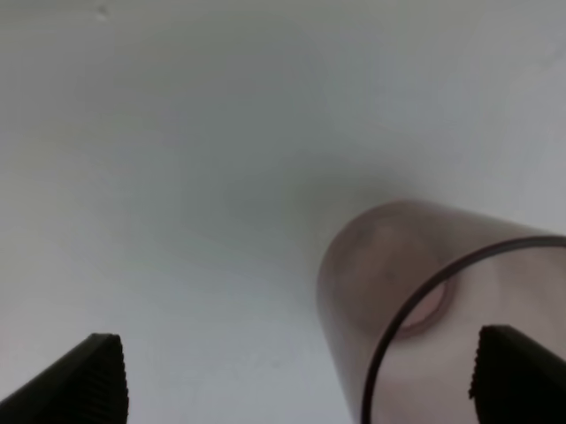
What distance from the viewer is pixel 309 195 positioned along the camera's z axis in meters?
0.152

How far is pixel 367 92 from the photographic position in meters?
0.149

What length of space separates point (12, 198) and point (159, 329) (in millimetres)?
53

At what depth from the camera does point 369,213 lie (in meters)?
0.159

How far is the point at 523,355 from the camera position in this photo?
0.310ft

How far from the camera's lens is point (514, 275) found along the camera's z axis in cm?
16.2

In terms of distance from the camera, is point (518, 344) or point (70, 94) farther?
point (70, 94)

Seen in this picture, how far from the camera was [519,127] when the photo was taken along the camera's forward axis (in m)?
0.154

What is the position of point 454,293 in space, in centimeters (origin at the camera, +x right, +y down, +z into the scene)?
(5.1, 2.4, 16.5)

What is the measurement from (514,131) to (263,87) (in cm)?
7.2

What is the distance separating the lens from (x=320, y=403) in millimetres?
162

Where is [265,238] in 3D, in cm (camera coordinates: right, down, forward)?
(-0.6, 0.7, 15.3)

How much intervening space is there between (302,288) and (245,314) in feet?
0.060

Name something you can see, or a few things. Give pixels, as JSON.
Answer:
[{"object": "cup", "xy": [415, 318]}]

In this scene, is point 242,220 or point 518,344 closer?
point 518,344

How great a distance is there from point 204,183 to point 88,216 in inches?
1.29

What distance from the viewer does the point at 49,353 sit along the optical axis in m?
0.153

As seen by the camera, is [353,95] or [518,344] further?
[353,95]
